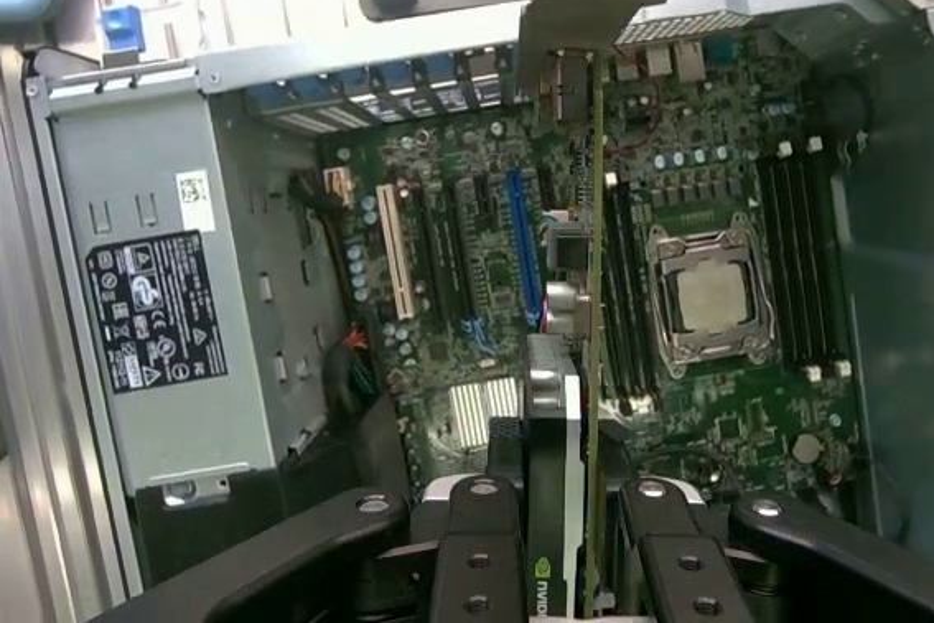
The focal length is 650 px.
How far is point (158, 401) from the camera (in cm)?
27.7
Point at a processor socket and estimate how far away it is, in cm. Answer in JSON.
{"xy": [712, 309], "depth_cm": 42.4}
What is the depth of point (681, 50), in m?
0.392
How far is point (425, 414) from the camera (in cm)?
42.8
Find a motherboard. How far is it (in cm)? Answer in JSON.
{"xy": [727, 346], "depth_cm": 42.8}
